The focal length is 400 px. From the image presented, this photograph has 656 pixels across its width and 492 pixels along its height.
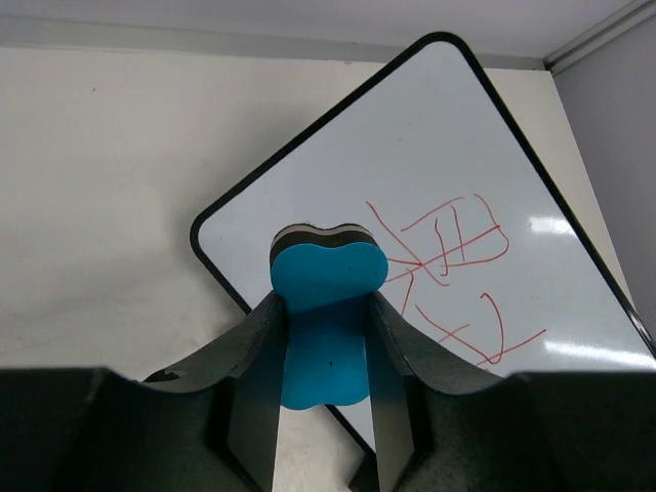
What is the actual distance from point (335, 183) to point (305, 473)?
20.7 cm

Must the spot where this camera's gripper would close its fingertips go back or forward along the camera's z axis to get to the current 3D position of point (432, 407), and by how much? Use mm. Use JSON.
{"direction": "back", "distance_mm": 95}

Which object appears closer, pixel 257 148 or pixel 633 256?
pixel 257 148

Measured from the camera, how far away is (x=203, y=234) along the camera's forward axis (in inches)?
10.27

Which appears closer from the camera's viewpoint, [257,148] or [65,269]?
[65,269]

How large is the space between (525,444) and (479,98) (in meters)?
0.250

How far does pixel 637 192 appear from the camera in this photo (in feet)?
1.978

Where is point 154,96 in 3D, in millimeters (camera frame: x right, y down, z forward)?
(-128, -113, 290)

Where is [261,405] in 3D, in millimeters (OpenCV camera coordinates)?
(-16, 36, 95)

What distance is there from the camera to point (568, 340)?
10.77 inches

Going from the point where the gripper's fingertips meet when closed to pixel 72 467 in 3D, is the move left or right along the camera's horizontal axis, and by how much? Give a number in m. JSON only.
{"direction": "left", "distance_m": 0.019}

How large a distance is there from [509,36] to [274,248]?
560mm

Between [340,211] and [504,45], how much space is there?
466 millimetres

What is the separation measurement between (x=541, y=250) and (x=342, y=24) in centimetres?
29.8

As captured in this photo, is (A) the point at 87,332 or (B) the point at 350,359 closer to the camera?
(B) the point at 350,359

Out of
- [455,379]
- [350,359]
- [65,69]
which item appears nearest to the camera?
[455,379]

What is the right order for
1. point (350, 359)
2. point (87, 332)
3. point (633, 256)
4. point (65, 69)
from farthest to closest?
point (633, 256), point (65, 69), point (87, 332), point (350, 359)

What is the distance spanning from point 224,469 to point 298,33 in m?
0.414

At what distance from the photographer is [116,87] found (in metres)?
0.278

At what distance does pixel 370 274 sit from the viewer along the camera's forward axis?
13.7cm

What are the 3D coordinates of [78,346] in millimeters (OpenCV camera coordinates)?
(-148, 56, 235)

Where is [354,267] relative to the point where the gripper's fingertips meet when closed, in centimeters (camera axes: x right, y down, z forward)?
(1.0, -1.2, -1.4)

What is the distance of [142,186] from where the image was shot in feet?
0.894

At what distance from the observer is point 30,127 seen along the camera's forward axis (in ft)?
0.807

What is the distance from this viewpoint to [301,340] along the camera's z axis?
14.4 cm

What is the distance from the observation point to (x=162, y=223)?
0.274m

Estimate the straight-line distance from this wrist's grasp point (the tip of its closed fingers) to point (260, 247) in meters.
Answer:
0.121
